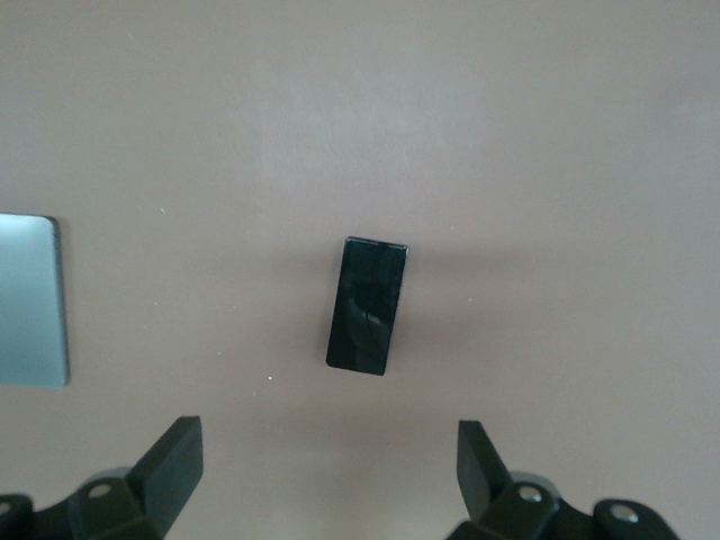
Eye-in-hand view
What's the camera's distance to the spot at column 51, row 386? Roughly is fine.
Around 21 inches
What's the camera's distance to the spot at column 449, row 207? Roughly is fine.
Around 19 inches
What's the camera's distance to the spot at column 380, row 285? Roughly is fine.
Around 20 inches
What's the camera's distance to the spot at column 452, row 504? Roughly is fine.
Around 22 inches
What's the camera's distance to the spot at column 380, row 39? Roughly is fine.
Around 18 inches
